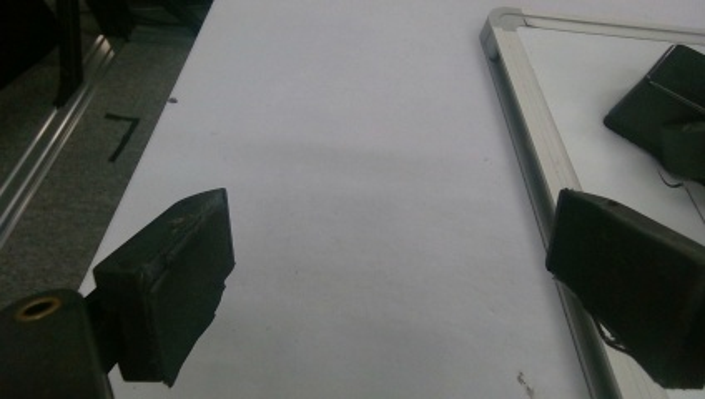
[request] Need the farther of the spot at pixel (328, 235) and the spot at pixel (188, 120) from the camera.
[reply] The spot at pixel (188, 120)
[request] distance camera the bare table seen at (350, 167)
(in inches) A rough figure will do. Don't use digits.
[reply] Seven inches
[request] Is the spot at pixel (155, 20) nearer the camera than the spot at pixel (258, 44) is?
[reply] Nope
